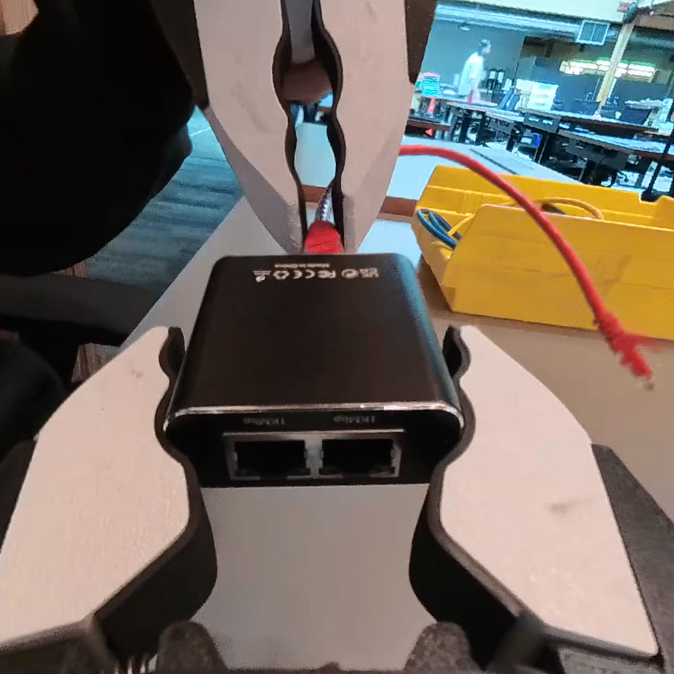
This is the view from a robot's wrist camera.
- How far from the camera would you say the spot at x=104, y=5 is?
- 9.3 inches
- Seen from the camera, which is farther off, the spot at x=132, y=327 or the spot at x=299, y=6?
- the spot at x=132, y=327
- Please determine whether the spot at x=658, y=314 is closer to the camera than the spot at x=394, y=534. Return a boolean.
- false
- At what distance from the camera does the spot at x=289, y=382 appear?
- 3.5 inches
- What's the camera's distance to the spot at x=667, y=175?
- 148.1 inches
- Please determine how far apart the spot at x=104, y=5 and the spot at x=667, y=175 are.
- 173.2 inches
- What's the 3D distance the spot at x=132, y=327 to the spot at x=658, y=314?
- 18.6 inches
